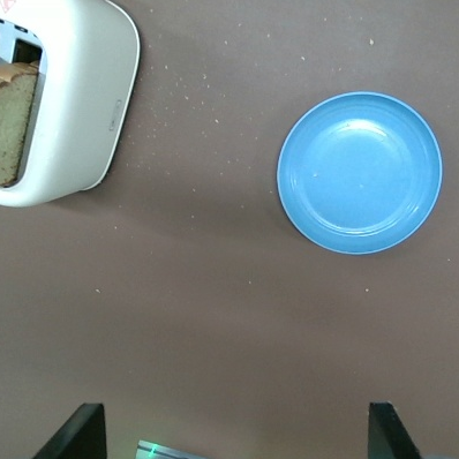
<question>Width of the blue plate greater than 12 in? Reply YES or NO.</question>
<answer>NO</answer>
<question>Work out how far the toaster located at x=46, y=20 is from the camera's viewpoint. (in inches)</question>
<answer>15.3 in</answer>
